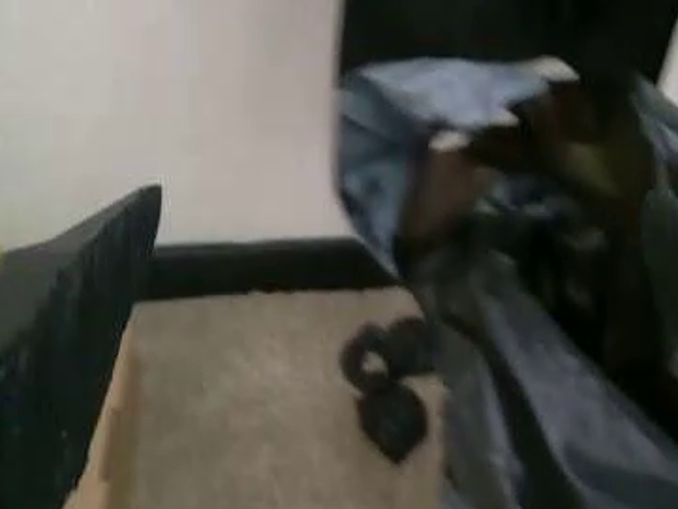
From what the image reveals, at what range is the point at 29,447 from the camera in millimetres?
83

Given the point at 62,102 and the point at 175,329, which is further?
the point at 175,329

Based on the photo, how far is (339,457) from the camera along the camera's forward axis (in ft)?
1.829

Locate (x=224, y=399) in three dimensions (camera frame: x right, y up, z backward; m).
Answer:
(-0.106, -0.102, -0.576)

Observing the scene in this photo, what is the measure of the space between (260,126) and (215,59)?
0.202ft

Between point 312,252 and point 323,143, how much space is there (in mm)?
94

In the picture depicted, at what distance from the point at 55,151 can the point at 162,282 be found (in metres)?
0.143

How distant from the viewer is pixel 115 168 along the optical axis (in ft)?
1.798

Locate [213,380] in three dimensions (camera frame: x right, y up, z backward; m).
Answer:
(-0.119, -0.090, -0.585)

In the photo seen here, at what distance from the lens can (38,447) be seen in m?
0.085

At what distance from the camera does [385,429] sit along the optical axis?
0.565m

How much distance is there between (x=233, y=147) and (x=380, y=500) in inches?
10.58

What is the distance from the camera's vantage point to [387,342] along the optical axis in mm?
621

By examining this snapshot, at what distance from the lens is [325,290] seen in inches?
25.43

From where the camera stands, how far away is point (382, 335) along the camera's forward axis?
632 millimetres

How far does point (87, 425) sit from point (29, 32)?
18.34 inches

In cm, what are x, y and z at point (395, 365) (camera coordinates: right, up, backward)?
(5.7, -8.3, -60.8)

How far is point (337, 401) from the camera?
0.592 metres

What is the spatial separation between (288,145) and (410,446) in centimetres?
23.5
